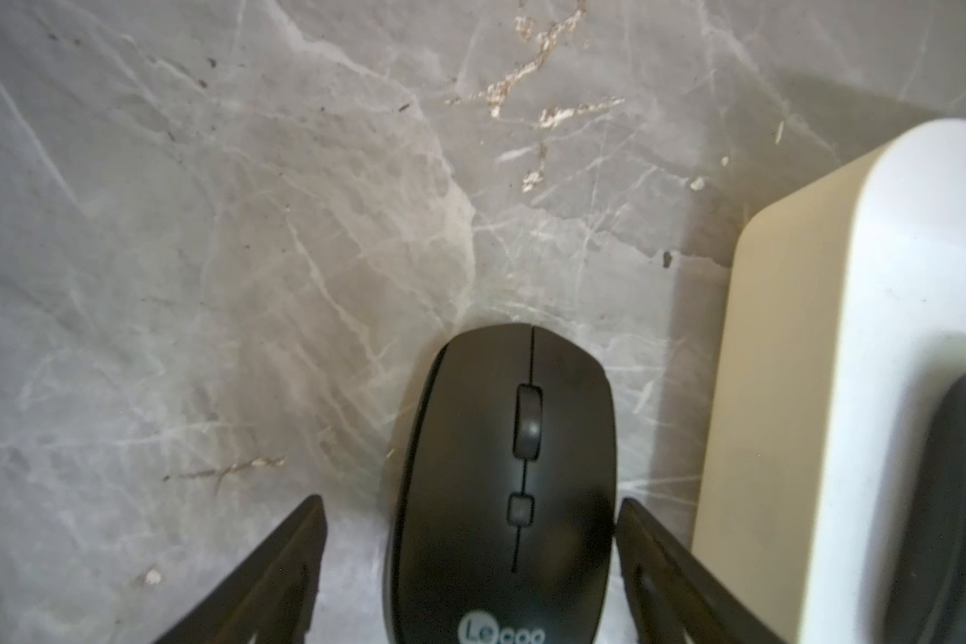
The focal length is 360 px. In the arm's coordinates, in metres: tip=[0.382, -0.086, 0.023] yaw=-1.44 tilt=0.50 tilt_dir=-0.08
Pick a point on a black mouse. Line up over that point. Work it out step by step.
Black mouse: at (503, 480)
Going straight down, the gripper lands at: (463, 517)
Error right in the image ≈ 0.009 m
Error up in the image ≈ 0.012 m
Image right, in the arm's axes = (cos(yaw), sin(yaw)) = (cos(-1.44), sin(-1.44)) = (0.130, -0.991)
Image up, in the arm's axes = (-sin(yaw), cos(yaw)) = (0.991, 0.130)
Move = error right × image right + error up × image up = 0.009 × (0.130, -0.991) + 0.012 × (0.991, 0.130) = (0.013, -0.007) m
Goal = tip + move = (0.382, -0.086) + (0.013, -0.007) = (0.395, -0.093) m
Distance to move = √(0.013² + (-0.007)²) = 0.015 m
Lined up already (within 0.02 m)? 0.015 < 0.02, so yes
